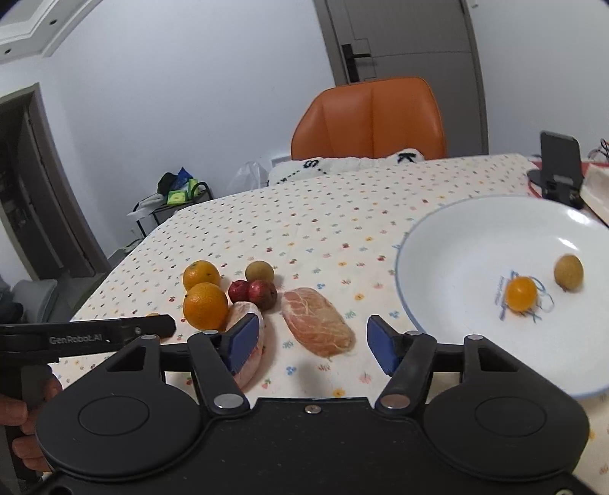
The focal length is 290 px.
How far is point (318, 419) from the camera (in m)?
0.052
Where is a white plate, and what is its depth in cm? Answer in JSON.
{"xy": [457, 260], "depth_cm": 21.1}
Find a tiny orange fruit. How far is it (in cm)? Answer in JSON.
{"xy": [521, 291], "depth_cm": 14.8}
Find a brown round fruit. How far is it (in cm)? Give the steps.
Pixel: (259, 270)
Edge pixels: (245, 271), (273, 271)
Span in pixels = 273 − 245 = 28 px
Real span ≈ 2.6 cm
Depth = focal length × real span / span in pixels = 290 × 2.6 / 28 = 26.9 cm
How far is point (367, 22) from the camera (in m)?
1.176
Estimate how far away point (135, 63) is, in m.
1.384
